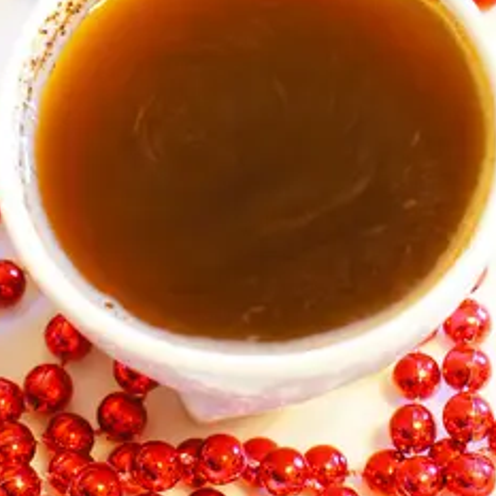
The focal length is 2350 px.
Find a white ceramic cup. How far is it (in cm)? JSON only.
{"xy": [169, 358], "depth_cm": 35.2}
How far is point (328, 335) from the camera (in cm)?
36.3
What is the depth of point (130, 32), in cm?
38.6
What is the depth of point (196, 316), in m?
0.364
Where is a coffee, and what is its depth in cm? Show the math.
Position in the image: (265, 141)
Opposite edges: (39, 171), (486, 107)
Size in pixels = √((486 - 39)² + (171 - 107)²) = 452 px
Actual size ≈ 7.2 cm
Distance from the camera = focal length · actual size / size in pixels = 2350 · 7.2 / 452 = 37.4 cm
